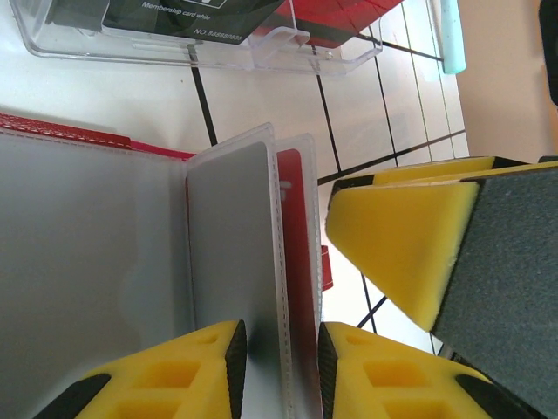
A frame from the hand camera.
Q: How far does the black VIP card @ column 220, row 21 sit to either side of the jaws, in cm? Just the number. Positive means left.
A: 2.5
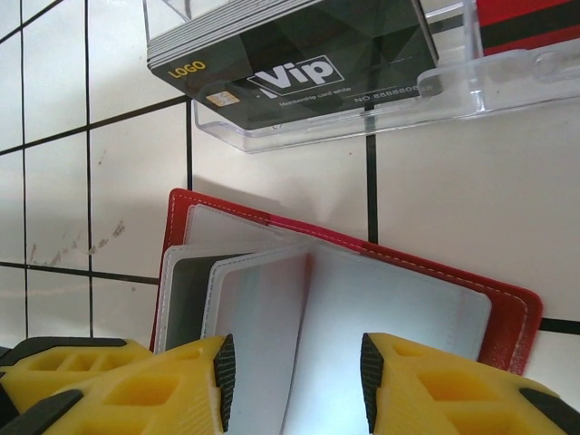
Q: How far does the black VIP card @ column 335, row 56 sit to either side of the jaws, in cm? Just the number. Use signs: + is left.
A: -1.1
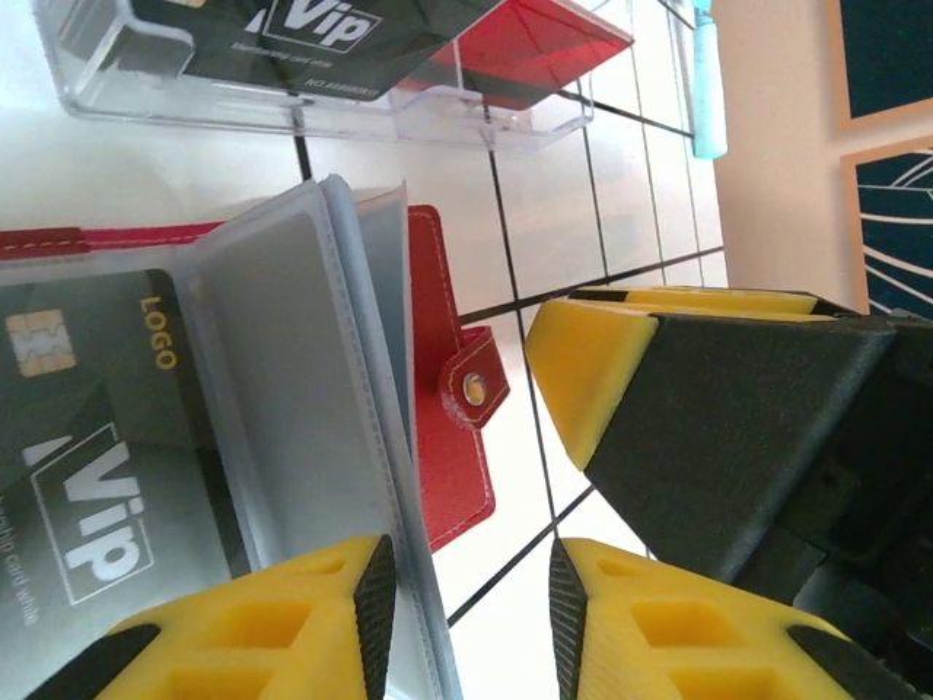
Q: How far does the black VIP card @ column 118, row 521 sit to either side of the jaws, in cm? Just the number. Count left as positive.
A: 6.9
